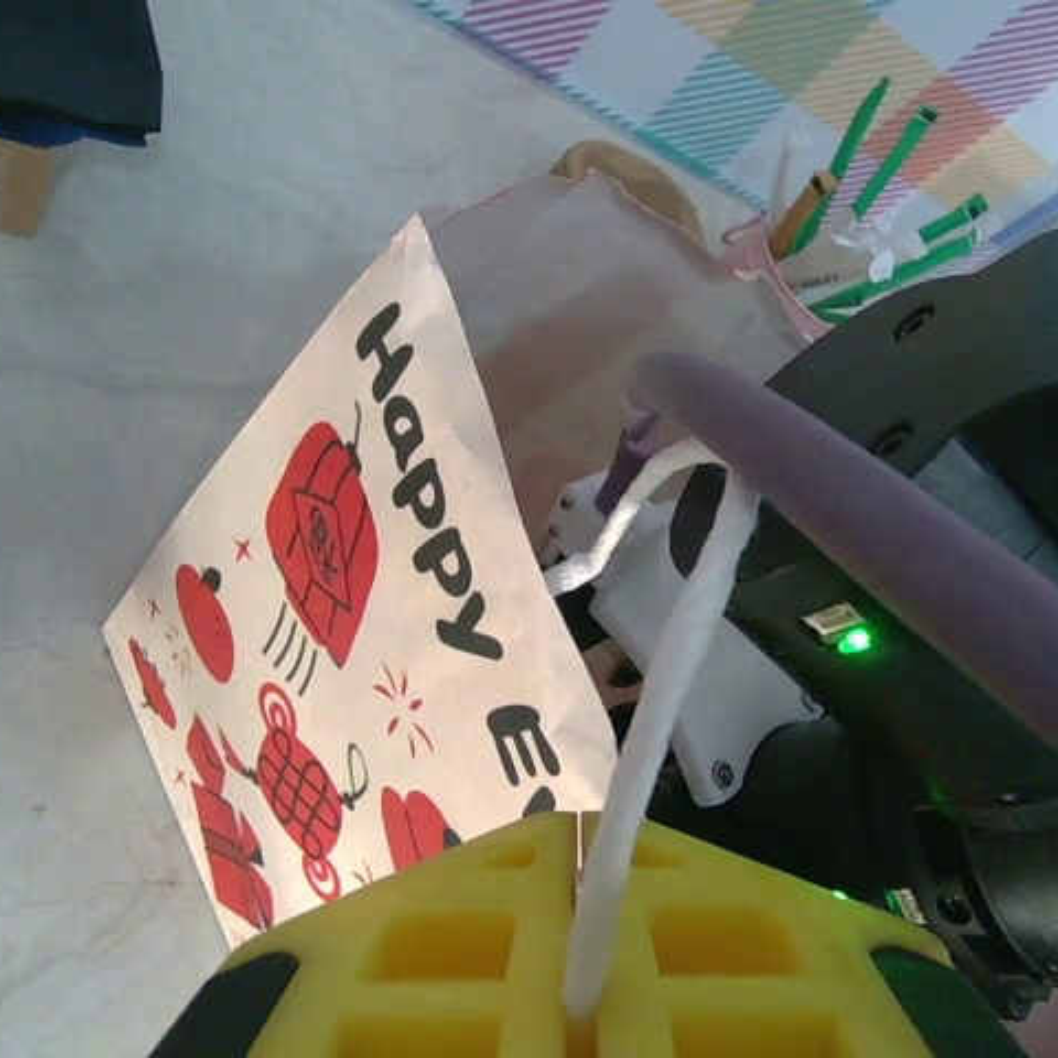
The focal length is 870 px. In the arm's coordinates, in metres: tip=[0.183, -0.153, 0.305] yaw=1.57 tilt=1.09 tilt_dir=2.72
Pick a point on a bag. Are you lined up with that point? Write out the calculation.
Bag: at (353, 574)
Where the gripper would land if lowered straight down: (62, 951)
Gap right in the image ≈ 0.008 m
Gap up in the image ≈ 0.071 m
Image right, in the arm's axes = (cos(yaw), sin(yaw)) = (cos(1.57), sin(1.57)) = (0.001, 1.000)
Image up, in the arm's axes = (-sin(yaw), cos(yaw)) = (-1.000, 0.001)
Move = gap right · image right + gap up · image up = 0.008 · (0.001, 1.000) + 0.071 · (-1.000, 0.001) = (-0.071, 0.008) m
Target = tip + move = (0.183, -0.153) + (-0.071, 0.008) = (0.112, -0.145) m
Length of the move = √((-0.071)² + 0.008²) = 0.071 m
Lined up (within 0.02 m)? 0.071 ≥ 0.02, so no
